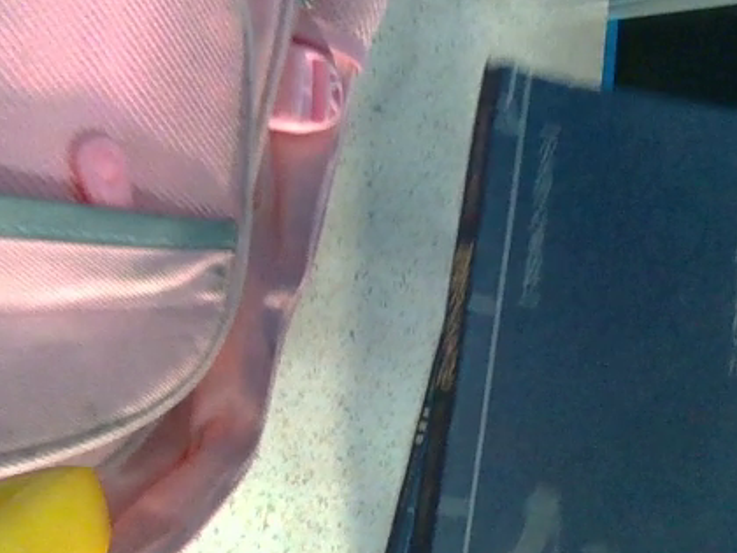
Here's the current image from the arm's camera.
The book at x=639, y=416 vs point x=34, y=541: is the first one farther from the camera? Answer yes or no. yes
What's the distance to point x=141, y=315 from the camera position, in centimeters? 18.3 centimeters
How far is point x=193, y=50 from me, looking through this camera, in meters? 0.198 meters
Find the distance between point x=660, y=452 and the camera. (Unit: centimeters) 17.0 centimeters
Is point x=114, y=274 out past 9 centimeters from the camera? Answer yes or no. yes
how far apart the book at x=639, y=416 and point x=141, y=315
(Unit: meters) 0.132 meters
